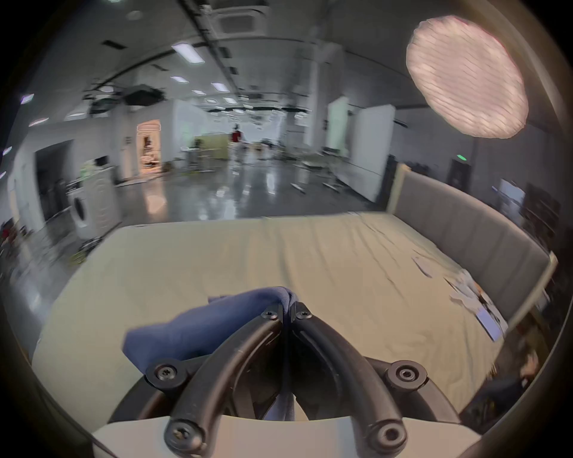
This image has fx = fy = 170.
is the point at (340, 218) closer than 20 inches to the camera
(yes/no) No
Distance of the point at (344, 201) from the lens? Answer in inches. 111.5 inches
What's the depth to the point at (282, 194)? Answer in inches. 117.2 inches
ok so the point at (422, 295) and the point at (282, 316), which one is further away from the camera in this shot The point at (422, 295)
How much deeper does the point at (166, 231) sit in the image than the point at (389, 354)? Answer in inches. 18.6 inches
